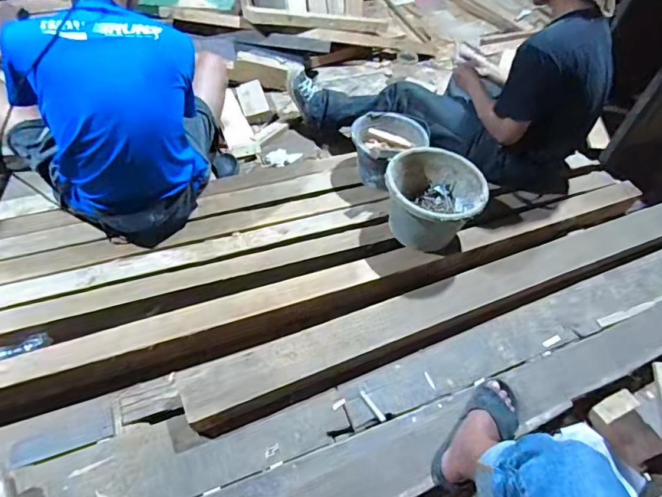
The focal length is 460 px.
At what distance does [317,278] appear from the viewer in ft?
4.254

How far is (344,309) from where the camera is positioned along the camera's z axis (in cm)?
130.9

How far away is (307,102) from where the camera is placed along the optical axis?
5.585 feet

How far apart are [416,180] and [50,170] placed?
97.9 centimetres

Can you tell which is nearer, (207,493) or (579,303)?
(207,493)

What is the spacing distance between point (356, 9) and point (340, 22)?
568mm

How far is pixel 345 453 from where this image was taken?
1.022 metres

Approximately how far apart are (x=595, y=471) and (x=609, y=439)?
0.746 metres

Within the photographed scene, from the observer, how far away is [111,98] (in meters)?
1.000

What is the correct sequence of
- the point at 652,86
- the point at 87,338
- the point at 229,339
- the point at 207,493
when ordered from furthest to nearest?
1. the point at 652,86
2. the point at 229,339
3. the point at 87,338
4. the point at 207,493

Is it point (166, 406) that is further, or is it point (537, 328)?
point (537, 328)

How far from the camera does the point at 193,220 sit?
1355 mm

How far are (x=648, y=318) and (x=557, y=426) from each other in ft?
1.241

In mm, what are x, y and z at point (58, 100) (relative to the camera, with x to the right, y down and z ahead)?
(-579, -316, 986)

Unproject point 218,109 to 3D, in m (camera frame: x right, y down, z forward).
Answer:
(-0.346, -0.430, 1.410)

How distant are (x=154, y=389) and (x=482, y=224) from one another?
42.48 inches

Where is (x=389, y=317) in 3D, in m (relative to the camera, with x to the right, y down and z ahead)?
(0.153, 0.179, 1.217)

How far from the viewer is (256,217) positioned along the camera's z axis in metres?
1.366

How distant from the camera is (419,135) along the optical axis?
4.700 feet

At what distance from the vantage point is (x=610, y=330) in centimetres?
121.9

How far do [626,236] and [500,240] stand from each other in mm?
518

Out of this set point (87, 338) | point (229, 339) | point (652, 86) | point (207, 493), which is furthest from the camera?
point (652, 86)
